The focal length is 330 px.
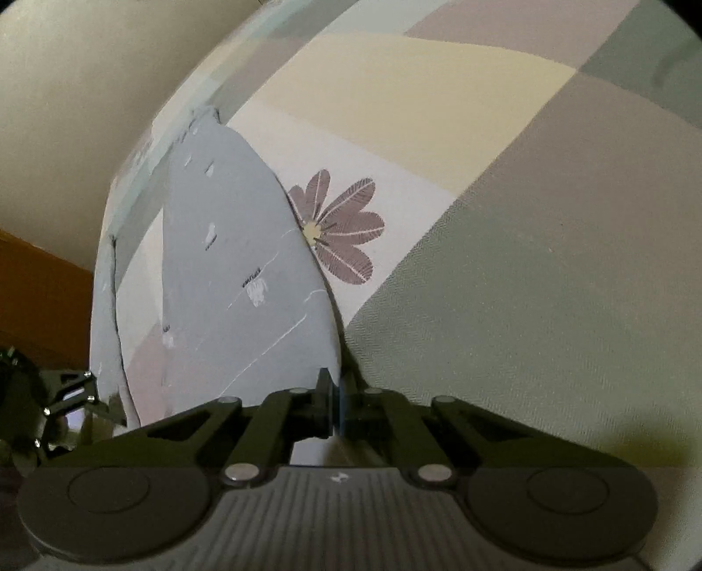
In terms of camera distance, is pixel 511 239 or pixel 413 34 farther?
pixel 413 34

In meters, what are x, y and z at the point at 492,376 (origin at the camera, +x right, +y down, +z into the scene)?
(0.062, 0.030, 0.120)

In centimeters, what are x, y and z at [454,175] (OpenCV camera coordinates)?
(6.3, -7.1, 16.4)

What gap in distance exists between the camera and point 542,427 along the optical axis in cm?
10.1

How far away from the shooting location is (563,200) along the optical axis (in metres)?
0.123

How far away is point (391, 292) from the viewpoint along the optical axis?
0.162 m

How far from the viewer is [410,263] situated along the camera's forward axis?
0.531ft

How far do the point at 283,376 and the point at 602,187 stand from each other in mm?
189

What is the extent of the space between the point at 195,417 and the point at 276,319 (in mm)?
104

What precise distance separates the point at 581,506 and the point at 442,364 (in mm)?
98

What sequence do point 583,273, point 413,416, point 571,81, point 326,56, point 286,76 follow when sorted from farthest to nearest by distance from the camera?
point 286,76, point 326,56, point 571,81, point 583,273, point 413,416

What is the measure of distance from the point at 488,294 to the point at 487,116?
119 millimetres

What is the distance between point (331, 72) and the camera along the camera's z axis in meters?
0.293

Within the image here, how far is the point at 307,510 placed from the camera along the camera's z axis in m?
0.047

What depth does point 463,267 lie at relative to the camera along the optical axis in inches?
5.66

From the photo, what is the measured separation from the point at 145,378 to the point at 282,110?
31.8cm

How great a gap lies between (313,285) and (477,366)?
3.82 inches

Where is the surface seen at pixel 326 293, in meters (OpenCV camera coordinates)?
(-0.008, -0.005, 0.177)

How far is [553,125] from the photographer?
0.444 ft

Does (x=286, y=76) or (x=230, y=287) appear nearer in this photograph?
(x=230, y=287)

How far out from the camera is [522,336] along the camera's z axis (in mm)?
119

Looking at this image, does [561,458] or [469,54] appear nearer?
[561,458]

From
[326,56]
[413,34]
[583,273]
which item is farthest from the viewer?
[326,56]
